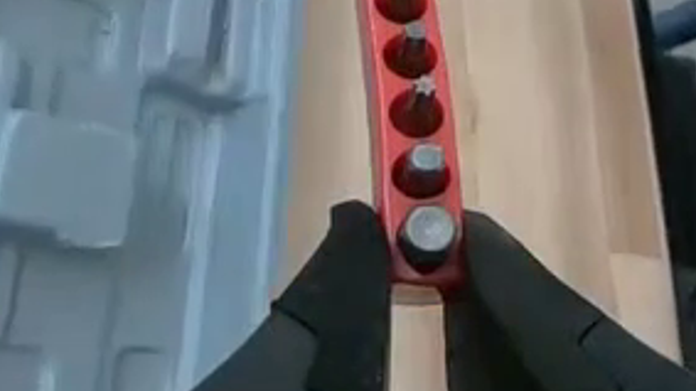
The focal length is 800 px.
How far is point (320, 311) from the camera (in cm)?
7.4
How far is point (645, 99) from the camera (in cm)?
36.6
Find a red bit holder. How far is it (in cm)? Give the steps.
Position in the image: (402, 50)
Edges: (368, 104), (451, 96)
Span in pixels = sqrt((451 - 368)**2 + (104 - 96)**2) = 83 px
Actual span ~ 1.1 cm
Distance from the camera = focal length * actual span / span in pixels = 800 * 1.1 / 83 = 10.6 cm
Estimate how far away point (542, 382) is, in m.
0.06
